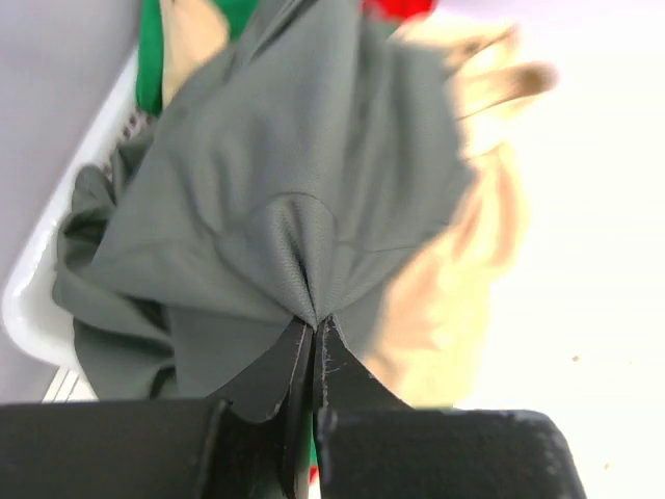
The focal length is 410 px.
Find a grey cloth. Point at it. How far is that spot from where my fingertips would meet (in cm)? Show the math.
Where the fingertips would meet: at (316, 319), depth ≈ 14.8 cm
Grey cloth: at (298, 168), depth ≈ 15.7 cm
Forward = object depth - fingertip depth = 15.7 - 14.8 = 0.9 cm
Right of the fingertips ≈ -0.8 cm
Down from the fingertips ≈ -5.7 cm
Total distance = sqrt(forward^2 + right^2 + down^2) = sqrt(0.9^2 + (-0.8)^2 + (-5.7)^2) = 5.8 cm
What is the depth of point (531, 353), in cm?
40.2
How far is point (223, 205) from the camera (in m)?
0.173
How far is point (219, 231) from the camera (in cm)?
17.2
